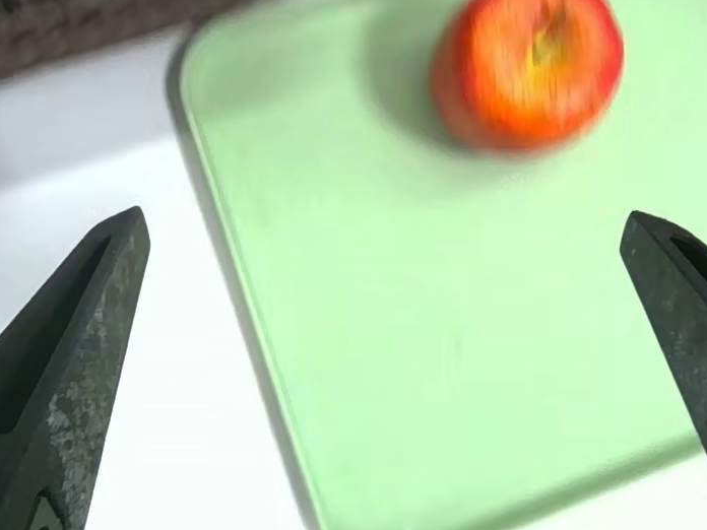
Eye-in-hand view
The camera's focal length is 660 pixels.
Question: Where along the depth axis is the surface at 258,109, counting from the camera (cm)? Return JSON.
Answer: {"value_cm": 31.2}

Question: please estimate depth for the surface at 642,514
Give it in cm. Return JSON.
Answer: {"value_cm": 32.5}

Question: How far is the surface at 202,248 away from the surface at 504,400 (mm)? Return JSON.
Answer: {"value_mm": 161}

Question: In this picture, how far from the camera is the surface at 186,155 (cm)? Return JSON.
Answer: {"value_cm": 30.9}

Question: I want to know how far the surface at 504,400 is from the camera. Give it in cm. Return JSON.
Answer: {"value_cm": 31.8}

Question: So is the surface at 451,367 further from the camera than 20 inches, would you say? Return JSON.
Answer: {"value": false}

